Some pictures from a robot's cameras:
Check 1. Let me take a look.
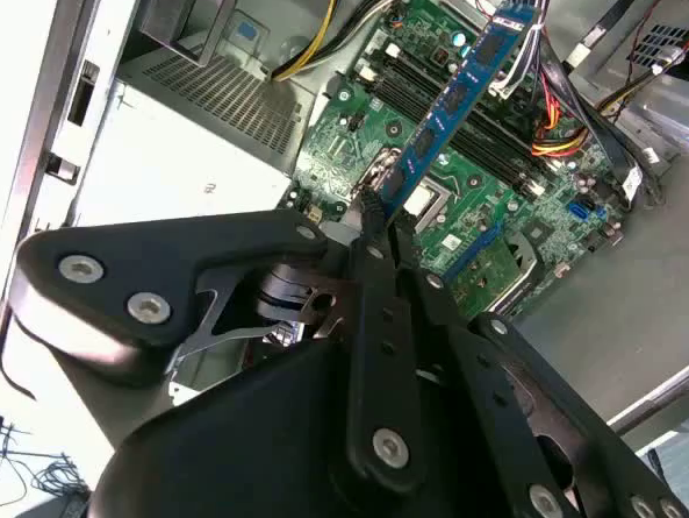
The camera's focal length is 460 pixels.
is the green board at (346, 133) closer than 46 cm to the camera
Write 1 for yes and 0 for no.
1

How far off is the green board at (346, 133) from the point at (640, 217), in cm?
23

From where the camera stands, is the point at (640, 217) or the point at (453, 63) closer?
point at (453, 63)

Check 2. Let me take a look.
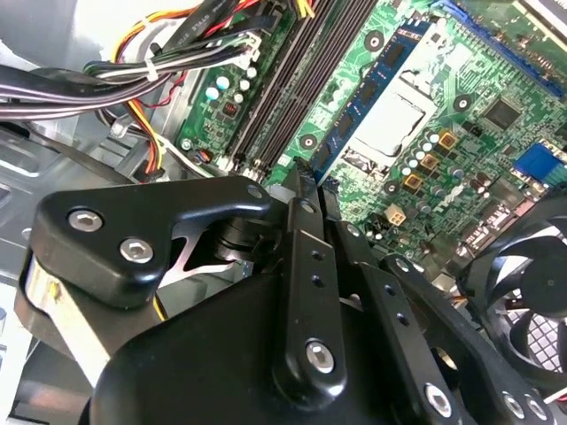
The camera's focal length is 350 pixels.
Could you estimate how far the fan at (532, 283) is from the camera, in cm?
20

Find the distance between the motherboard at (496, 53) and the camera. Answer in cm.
22

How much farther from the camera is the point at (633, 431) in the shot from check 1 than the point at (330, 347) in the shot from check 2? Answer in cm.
20

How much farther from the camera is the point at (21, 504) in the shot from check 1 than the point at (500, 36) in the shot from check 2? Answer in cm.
187

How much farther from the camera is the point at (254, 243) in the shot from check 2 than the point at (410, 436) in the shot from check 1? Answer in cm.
5

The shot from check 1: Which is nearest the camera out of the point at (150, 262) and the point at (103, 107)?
point at (150, 262)

